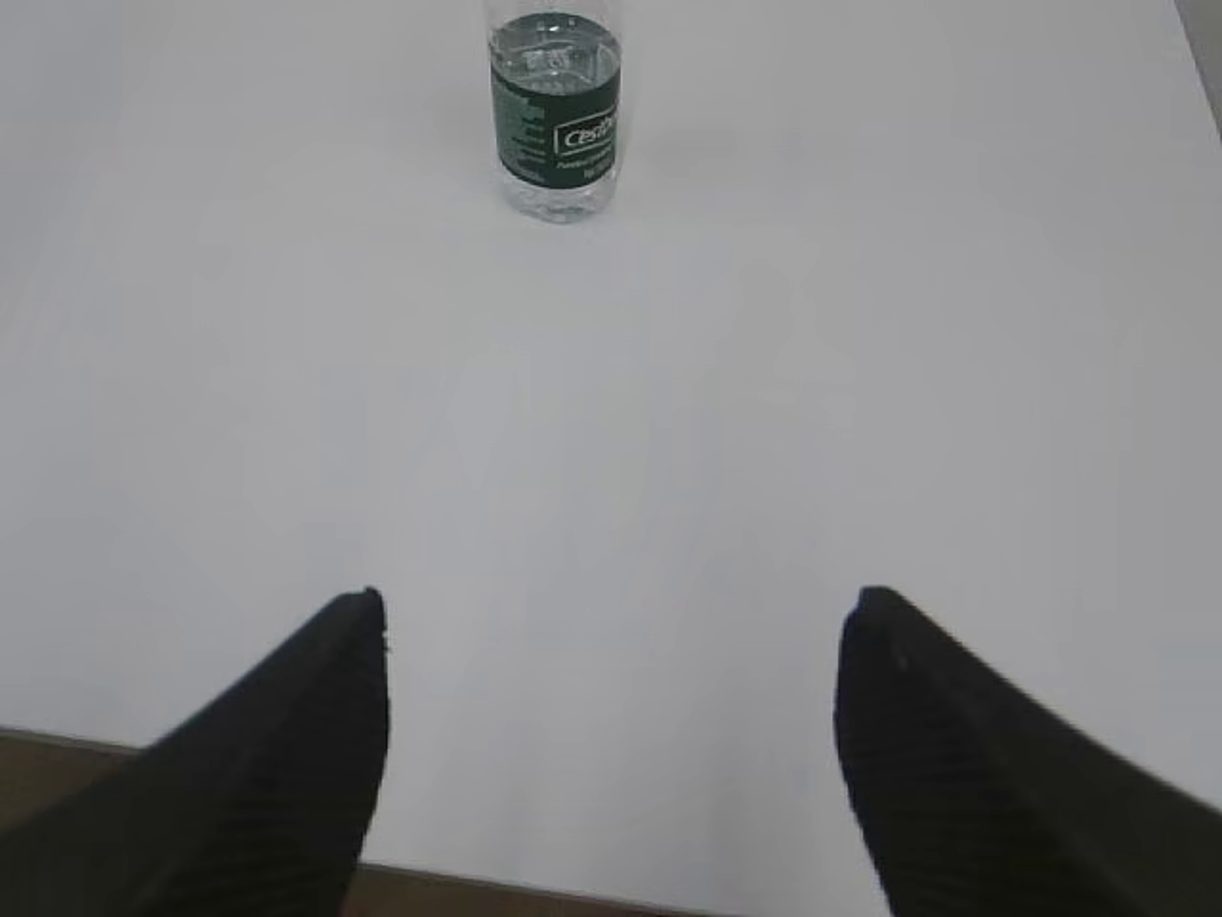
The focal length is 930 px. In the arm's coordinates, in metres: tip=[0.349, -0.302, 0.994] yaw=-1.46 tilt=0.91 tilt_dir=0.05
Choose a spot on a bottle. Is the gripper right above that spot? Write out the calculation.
Bottle: pixel (556, 113)
Spot straight below the gripper: (542, 806)
Error right in the image: about 0.000 m
Error up in the image: about 0.278 m
Image right, in the arm's axes = (cos(yaw), sin(yaw)) = (cos(-1.46), sin(-1.46)) = (0.111, -0.994)
Image up, in the arm's axes = (-sin(yaw), cos(yaw)) = (0.994, 0.111)
Move = error right * image right + error up * image up = 0.000 * (0.111, -0.994) + 0.278 * (0.994, 0.111) = (0.276, 0.031) m
Goal = tip + move = (0.349, -0.302) + (0.276, 0.031) = (0.625, -0.271) m
Length of the move = sqrt(0.276^2 + 0.031^2) = 0.278 m
Lined up (within 0.02 m)? 0.278 >= 0.02, so no
